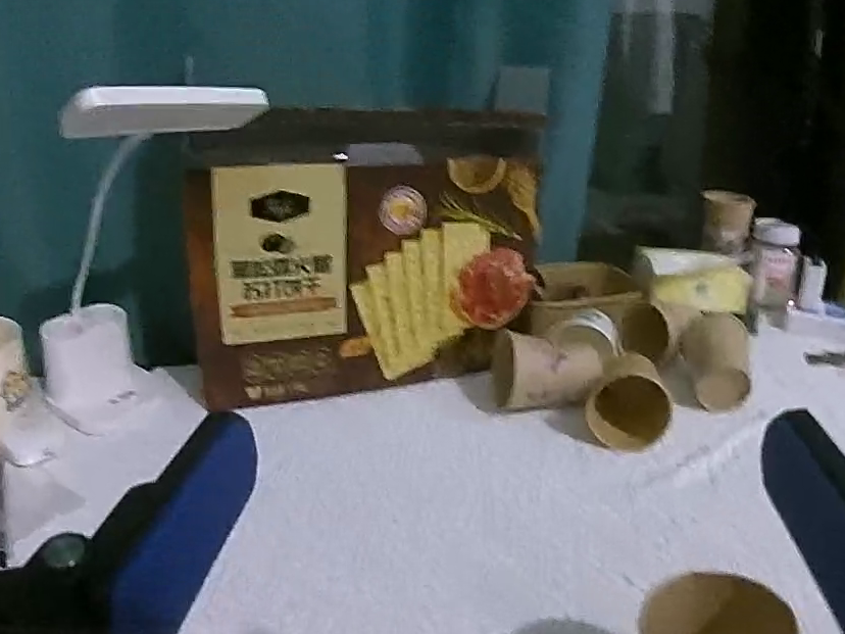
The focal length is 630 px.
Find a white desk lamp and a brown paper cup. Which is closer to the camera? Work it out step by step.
White desk lamp: pixel (96, 385), depth ~ 44.7 cm
Brown paper cup: pixel (629, 407), depth ~ 52.1 cm
Compare the depths: 44.7 < 52.1
Closer: white desk lamp
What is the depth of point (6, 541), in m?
0.28
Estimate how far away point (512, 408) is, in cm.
54.0
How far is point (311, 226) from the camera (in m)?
0.50
